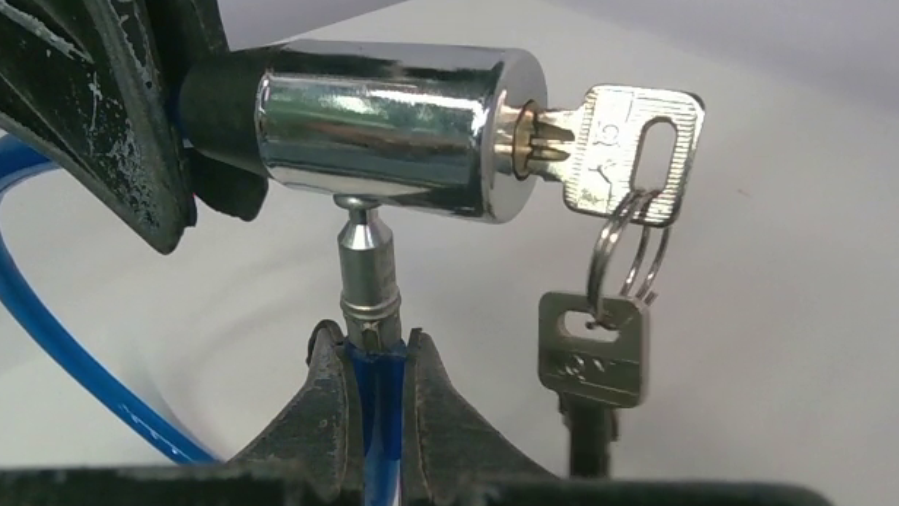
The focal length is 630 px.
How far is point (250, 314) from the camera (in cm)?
36.4
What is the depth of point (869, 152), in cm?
46.7
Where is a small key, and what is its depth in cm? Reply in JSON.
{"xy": [583, 155], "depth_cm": 8.7}
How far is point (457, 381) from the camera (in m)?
0.324
